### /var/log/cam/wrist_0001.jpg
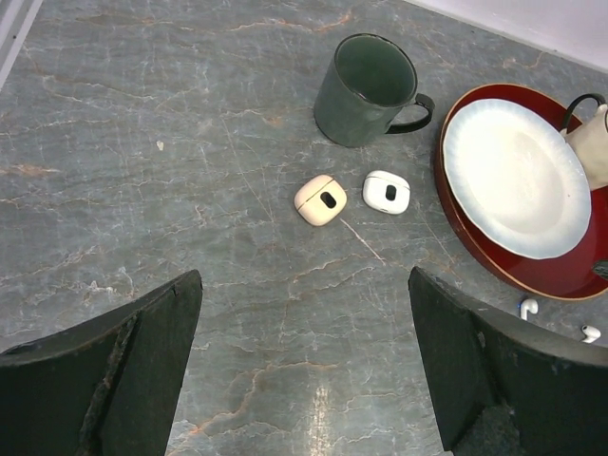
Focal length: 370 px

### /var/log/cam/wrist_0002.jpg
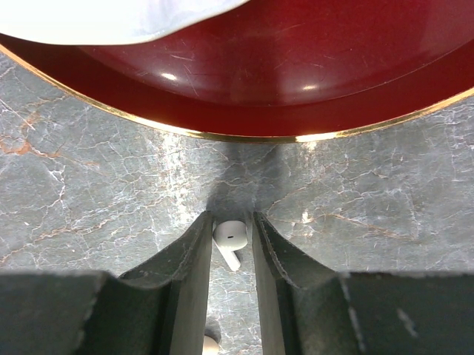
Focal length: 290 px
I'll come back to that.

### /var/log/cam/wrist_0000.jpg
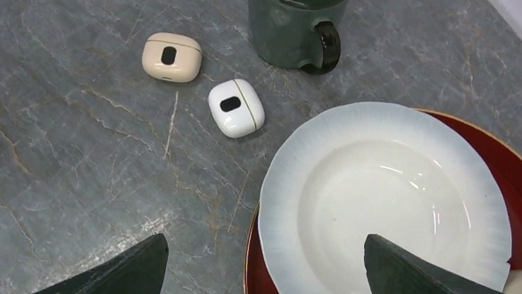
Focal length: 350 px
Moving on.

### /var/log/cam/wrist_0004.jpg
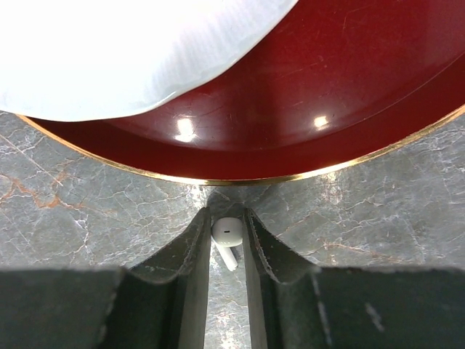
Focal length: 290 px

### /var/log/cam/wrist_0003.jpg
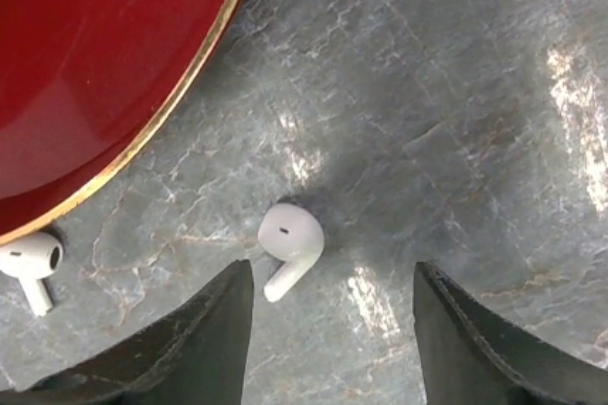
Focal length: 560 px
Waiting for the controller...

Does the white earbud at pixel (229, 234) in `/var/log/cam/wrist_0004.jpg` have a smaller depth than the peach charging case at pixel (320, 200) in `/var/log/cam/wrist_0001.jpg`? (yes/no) Yes.
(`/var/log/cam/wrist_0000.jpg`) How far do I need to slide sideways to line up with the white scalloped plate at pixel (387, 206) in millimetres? Right by 107 millimetres.
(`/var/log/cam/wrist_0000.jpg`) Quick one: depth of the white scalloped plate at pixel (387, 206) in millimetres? 308 millimetres.
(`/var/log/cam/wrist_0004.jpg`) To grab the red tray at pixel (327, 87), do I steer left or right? Right.
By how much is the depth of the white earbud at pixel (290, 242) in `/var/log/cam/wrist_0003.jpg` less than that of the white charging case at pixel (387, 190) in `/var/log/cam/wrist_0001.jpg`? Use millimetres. 251 millimetres.
